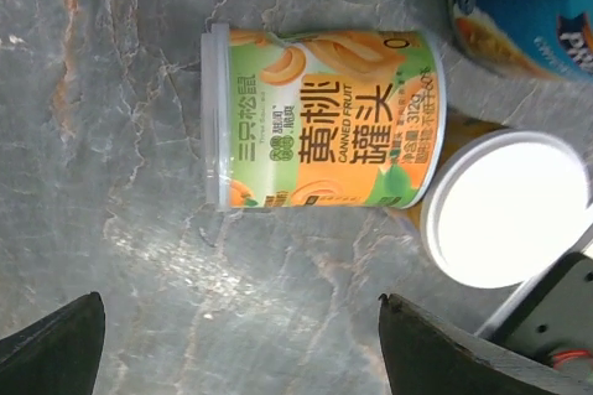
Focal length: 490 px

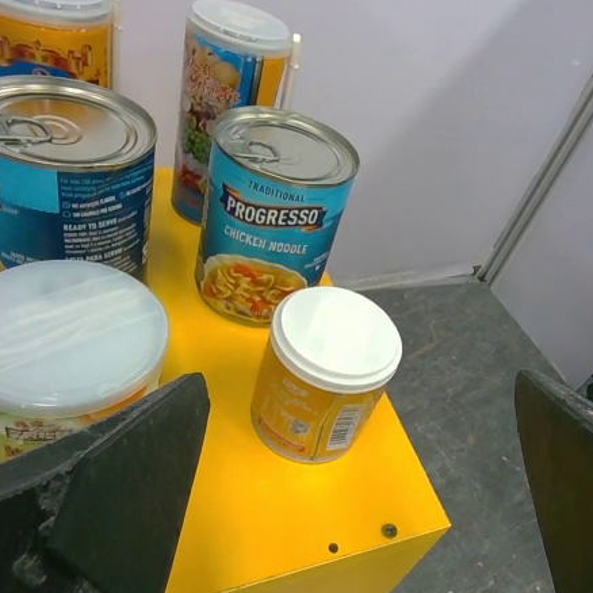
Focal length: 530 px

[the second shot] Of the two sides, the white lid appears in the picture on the left.
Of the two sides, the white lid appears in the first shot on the right.
